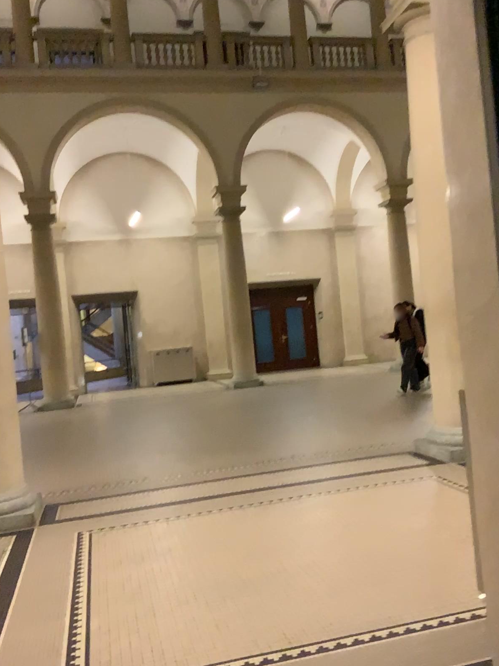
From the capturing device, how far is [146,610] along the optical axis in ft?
10.8

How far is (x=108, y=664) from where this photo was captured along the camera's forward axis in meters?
2.81

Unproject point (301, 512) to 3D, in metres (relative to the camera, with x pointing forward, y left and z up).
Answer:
(4.73, -0.36, -1.26)

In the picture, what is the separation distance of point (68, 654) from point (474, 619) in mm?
1745

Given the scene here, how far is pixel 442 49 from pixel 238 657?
2.41 meters

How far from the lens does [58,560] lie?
415 cm

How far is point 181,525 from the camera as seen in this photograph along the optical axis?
184 inches

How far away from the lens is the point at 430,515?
4344 millimetres

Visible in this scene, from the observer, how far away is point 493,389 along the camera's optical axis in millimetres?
2175

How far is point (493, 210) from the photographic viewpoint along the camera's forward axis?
5.11 feet

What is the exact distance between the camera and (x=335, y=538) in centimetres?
410

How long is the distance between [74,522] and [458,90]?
408 centimetres

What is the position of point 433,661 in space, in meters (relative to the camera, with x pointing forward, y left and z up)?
(2.60, -0.71, -1.26)

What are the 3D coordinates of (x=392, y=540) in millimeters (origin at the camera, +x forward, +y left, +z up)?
(3945, -840, -1222)

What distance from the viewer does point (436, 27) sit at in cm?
218
